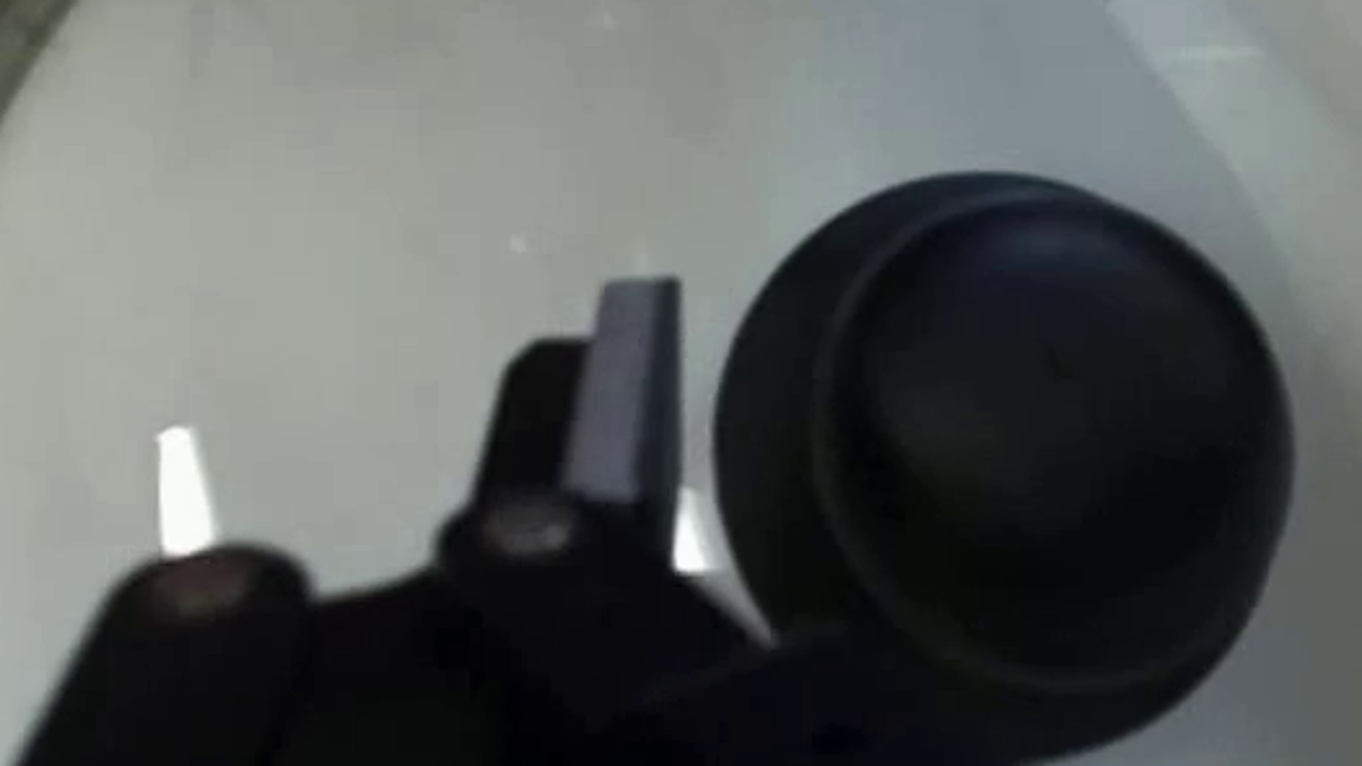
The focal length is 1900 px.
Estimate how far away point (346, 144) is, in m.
0.231
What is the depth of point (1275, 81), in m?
0.249
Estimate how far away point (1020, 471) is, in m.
0.176
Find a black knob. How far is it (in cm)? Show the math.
Location: (1007, 406)
Opposite edges: (750, 309), (1262, 585)
Size in the image = √((1262 - 750)² + (585 - 309)²) = 582 px
True size ≈ 5.6 cm
Distance from the camera = focal length × true size / size in the image = 1900 × 5.6 / 582 = 18.3 cm
